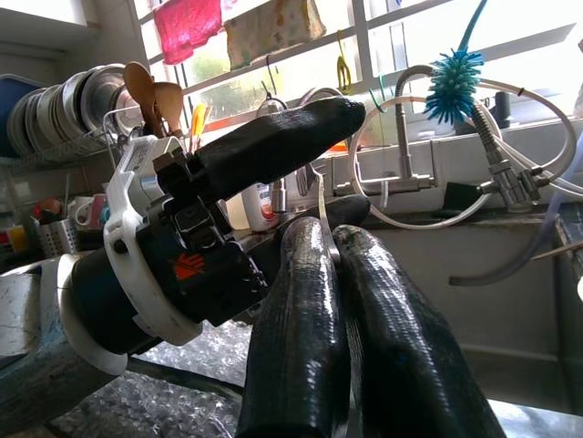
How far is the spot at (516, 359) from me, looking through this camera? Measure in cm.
56.3 centimetres
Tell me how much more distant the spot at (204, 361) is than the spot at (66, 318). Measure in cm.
9.0 centimetres
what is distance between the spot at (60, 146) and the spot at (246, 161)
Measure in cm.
96.8 centimetres
